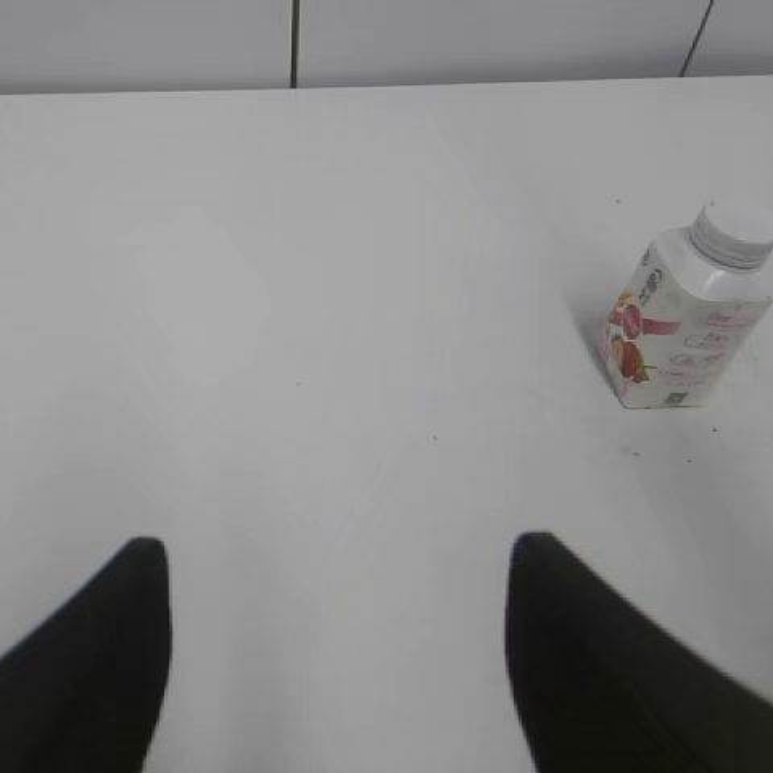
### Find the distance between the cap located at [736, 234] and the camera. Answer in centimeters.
Roughly 37.0cm

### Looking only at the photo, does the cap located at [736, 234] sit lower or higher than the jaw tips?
Higher

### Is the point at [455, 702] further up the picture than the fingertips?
No

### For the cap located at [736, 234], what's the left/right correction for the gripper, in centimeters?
18.7cm right

